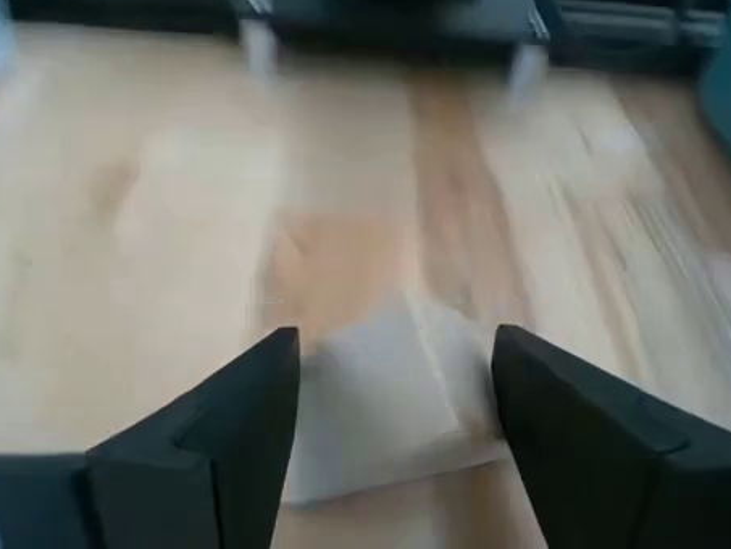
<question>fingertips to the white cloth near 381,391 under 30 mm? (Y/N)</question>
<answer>Y</answer>
